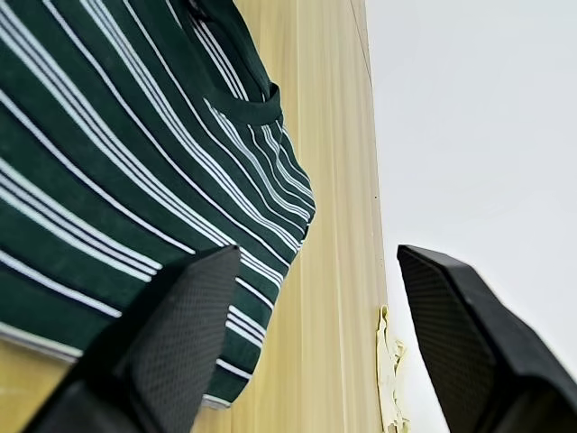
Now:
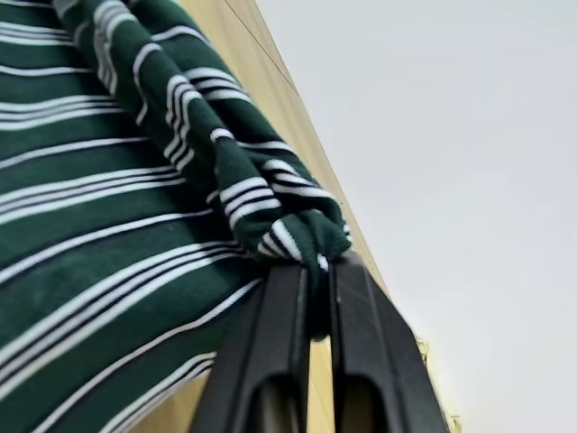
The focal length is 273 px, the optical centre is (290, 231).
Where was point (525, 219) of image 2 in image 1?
[528, 274]
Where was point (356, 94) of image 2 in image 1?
[422, 112]
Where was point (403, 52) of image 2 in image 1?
[479, 90]
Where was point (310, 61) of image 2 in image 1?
[392, 68]
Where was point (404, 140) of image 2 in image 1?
[449, 167]
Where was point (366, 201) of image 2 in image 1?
[394, 209]
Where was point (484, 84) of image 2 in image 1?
[539, 144]
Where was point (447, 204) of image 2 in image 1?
[465, 237]
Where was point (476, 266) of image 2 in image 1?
hidden
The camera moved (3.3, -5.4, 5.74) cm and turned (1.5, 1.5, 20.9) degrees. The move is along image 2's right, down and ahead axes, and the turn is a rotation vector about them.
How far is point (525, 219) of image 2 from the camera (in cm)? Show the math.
In image 1: (528, 274)
Lens distortion: small
Without the rotation = (528, 274) rotated by (-1.5, -1.5, -20.9) degrees = (517, 195)
Shift in y = 195 - 219 = -24 px
Pixels from centre = 195 - 231 = -36 px
Depth = (focal length · move down - pixels from centre · move ahead) / shift = (273 · (-5.4) - (-36) · 5.74) / (-24) = (-1474.2 - (-206.64)) / (-24) = -1267.56 / (-24) = 52.8 cm
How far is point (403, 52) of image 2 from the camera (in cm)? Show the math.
In image 1: (479, 90)
Lens distortion: small
Without the rotation = (479, 90) rotated by (-1.5, -1.5, -20.9) degrees = (407, 46)
Shift in y = 46 - 52 = -6 px, too small to triangulate
Depth by eye ≈ 59.9 cm
